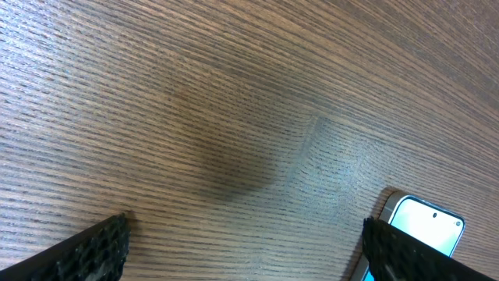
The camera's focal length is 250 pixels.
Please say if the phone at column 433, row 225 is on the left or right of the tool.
Right
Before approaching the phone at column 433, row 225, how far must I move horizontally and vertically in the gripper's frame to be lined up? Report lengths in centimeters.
11.8 centimeters right, then 4.6 centimeters down
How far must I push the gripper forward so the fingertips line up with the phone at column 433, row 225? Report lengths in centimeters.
~4.9 centimeters
